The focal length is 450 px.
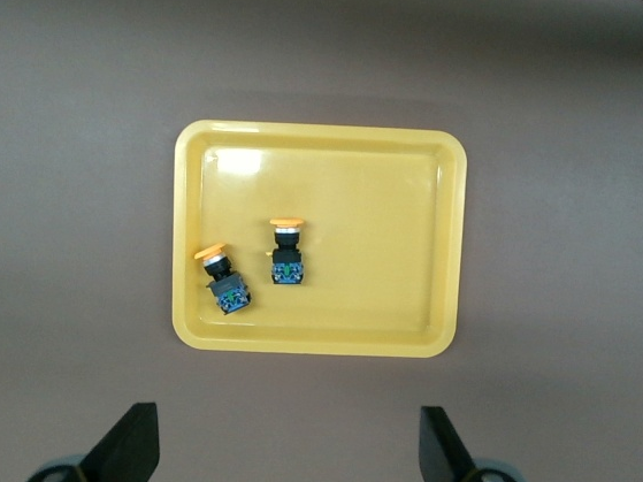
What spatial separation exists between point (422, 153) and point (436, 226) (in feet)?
0.293

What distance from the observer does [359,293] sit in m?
0.549

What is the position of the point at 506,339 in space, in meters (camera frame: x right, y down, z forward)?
(0.232, 0.124, 0.552)

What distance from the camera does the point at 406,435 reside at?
0.556 metres

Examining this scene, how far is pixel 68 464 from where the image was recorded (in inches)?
4.45

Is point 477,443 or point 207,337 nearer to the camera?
point 207,337

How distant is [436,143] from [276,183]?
19.4cm

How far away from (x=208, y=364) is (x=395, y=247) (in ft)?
0.893

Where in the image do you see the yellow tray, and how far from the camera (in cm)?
(376,205), 54.3 cm

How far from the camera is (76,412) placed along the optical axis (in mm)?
549

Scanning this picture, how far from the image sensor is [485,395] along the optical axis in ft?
1.822

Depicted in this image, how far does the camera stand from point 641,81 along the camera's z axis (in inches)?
21.24

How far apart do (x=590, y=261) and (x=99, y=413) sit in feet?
2.111

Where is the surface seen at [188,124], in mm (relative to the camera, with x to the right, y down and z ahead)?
(-159, -138, 535)

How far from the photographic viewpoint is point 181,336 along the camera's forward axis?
1.696 feet

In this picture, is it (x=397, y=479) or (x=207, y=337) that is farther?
(x=397, y=479)

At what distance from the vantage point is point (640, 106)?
0.541 meters
